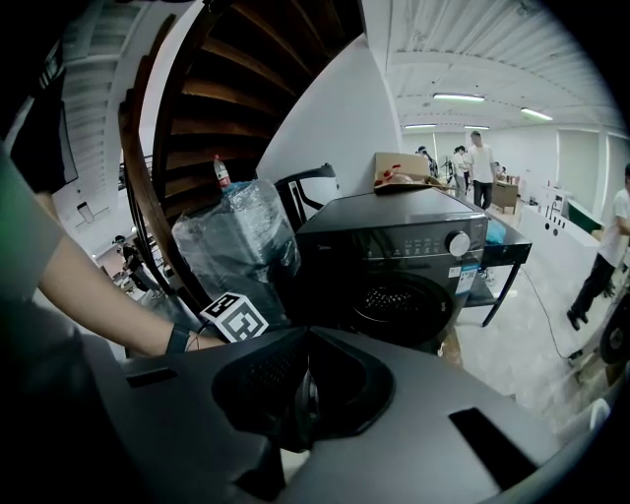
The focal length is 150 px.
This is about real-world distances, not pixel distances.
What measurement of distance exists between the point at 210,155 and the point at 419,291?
5.559ft

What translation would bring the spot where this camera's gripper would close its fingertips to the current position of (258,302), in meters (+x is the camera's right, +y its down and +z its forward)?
(-0.298, 0.235, 0.681)

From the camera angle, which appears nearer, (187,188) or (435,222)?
(435,222)

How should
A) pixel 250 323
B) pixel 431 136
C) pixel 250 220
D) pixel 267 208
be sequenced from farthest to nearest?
pixel 431 136, pixel 267 208, pixel 250 220, pixel 250 323

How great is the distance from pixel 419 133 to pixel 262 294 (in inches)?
256.58

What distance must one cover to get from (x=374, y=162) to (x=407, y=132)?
4488 millimetres

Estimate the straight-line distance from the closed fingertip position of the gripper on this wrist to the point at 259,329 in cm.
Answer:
15.2

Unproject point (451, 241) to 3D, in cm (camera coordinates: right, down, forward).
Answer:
(35.7, -2.6, 30.0)

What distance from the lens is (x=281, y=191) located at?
1.274 m

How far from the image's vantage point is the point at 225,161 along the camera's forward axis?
123.6 centimetres

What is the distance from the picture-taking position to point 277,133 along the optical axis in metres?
1.412

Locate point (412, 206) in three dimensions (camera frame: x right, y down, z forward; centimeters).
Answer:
(33.8, -15.3, 43.3)

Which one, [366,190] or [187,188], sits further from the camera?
[366,190]

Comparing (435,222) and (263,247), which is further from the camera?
(263,247)

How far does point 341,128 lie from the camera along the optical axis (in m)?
1.262

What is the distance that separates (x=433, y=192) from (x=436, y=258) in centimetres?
39.7

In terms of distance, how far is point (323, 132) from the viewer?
1319 millimetres

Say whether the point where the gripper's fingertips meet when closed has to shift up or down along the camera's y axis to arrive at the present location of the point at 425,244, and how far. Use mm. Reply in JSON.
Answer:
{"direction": "up", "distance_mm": 72}

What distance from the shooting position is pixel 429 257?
0.342 m

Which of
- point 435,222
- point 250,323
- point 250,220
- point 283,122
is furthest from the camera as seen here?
point 283,122

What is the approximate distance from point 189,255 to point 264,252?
48.7 cm

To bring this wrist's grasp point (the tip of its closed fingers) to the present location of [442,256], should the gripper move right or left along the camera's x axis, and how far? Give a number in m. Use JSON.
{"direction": "right", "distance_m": 0.358}

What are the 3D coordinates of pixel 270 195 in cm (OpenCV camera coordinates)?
(-24.5, -32.7, 81.4)

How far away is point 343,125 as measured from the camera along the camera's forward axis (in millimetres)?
1242

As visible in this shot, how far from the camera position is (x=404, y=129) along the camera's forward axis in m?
3.582

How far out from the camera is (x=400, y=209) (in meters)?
0.438

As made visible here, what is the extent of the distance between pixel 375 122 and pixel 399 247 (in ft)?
5.174
